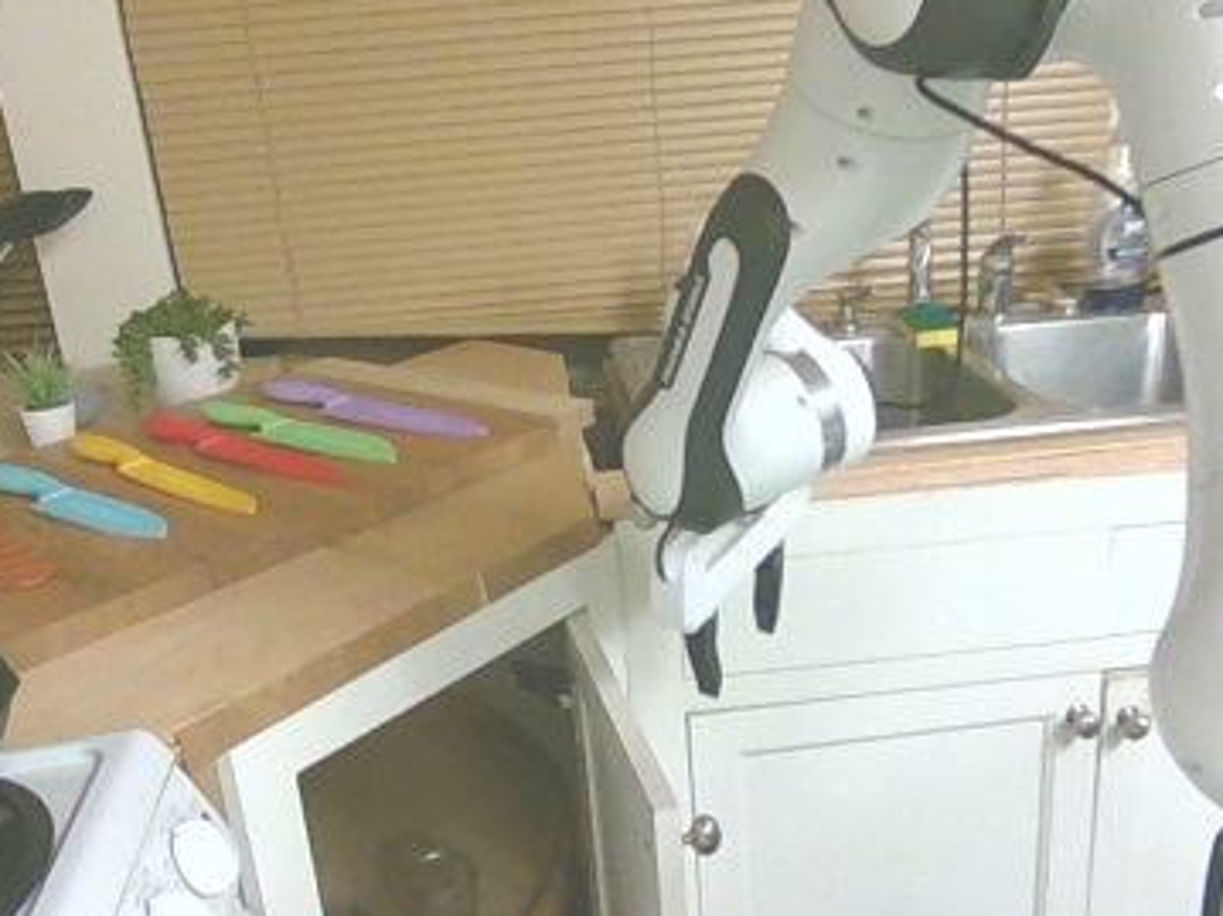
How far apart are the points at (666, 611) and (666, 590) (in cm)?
1.8
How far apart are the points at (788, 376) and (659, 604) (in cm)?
22.0
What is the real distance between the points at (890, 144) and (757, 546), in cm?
43.5
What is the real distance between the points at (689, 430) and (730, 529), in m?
0.218
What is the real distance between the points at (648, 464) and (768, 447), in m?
0.078
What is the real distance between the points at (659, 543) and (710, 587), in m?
0.072
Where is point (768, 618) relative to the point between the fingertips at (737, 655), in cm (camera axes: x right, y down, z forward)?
2.8, -3.1, 1.5
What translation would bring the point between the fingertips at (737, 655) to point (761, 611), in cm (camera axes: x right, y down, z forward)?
2.2, -3.7, 1.6
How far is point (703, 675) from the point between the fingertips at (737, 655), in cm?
4.9
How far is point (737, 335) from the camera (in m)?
0.778
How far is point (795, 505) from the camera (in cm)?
111.5
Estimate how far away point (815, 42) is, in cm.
69.4
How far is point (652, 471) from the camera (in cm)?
86.6
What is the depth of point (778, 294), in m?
0.762
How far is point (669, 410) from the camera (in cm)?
84.4
